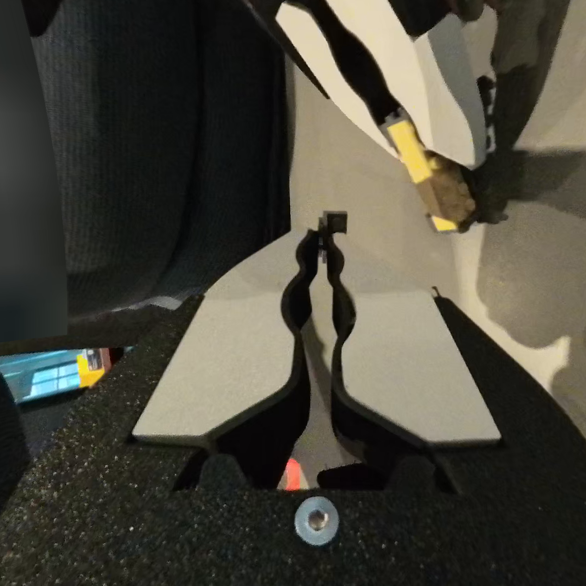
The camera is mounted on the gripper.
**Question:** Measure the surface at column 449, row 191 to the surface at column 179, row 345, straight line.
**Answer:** That's roughly 0.114 meters.

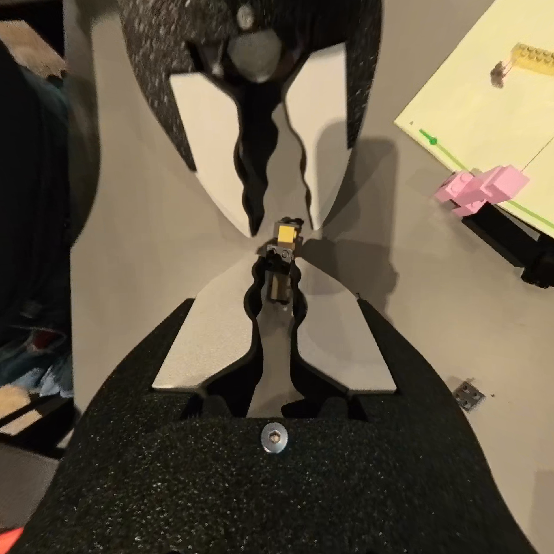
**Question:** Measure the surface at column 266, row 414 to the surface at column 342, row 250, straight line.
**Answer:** That's roughly 0.138 meters.

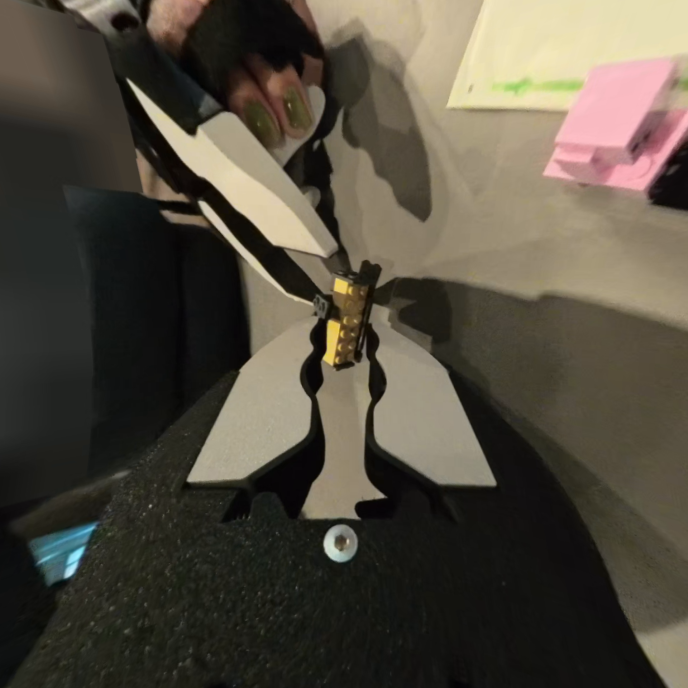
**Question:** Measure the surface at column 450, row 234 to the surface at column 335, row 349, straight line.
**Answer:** That's roughly 0.075 meters.

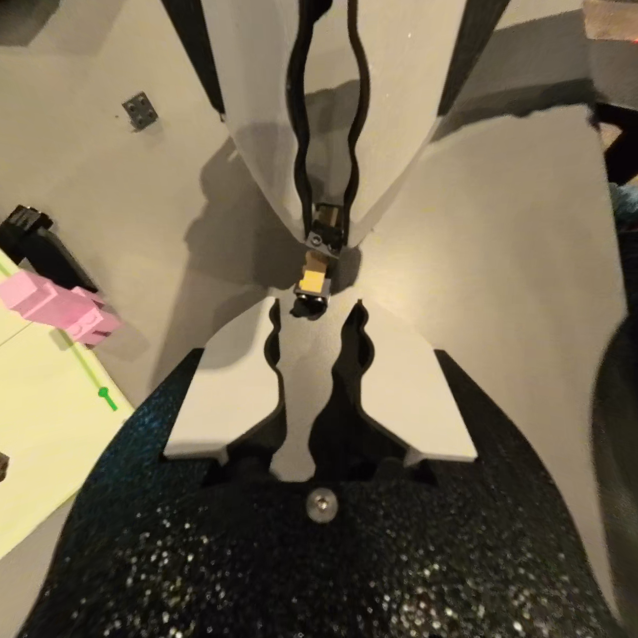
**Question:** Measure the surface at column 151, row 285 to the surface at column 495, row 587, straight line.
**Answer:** That's roughly 0.173 meters.

